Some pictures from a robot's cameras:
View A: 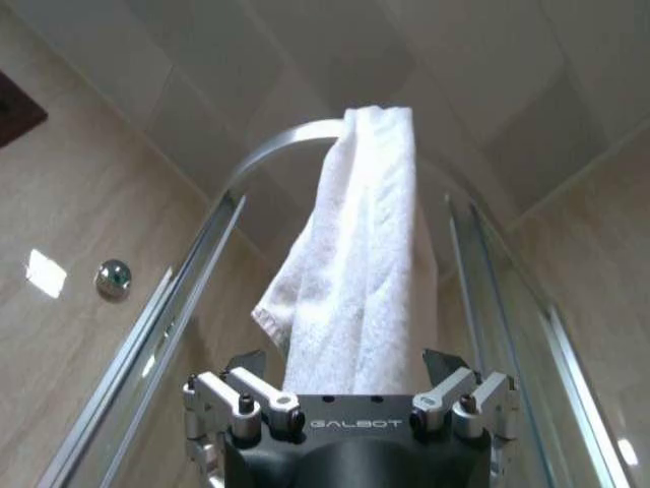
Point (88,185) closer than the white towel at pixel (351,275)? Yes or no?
No
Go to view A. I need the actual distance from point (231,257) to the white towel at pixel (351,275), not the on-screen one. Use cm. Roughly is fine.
106 centimeters
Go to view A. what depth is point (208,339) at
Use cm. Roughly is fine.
115 centimeters
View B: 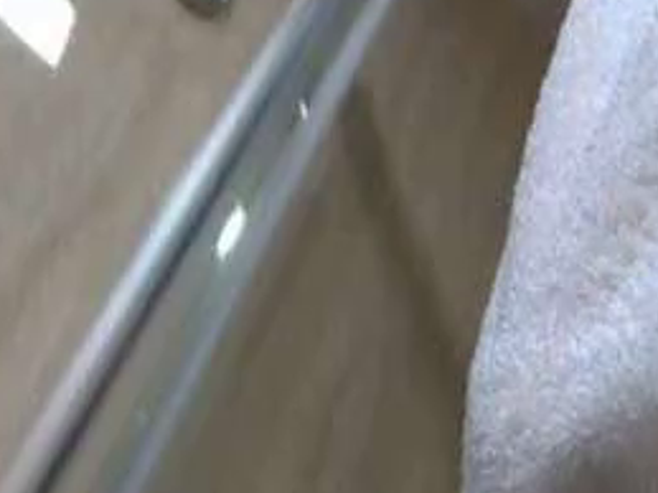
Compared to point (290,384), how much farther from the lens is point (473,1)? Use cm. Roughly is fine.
38 centimeters
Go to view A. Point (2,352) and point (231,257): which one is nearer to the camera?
Point (2,352)
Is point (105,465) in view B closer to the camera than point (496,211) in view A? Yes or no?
Yes
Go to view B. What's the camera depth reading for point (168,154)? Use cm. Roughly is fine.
111 centimeters
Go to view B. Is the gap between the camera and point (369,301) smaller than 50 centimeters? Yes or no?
No
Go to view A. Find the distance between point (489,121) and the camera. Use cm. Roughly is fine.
109 centimeters
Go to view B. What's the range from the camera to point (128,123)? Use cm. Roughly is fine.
110 centimeters
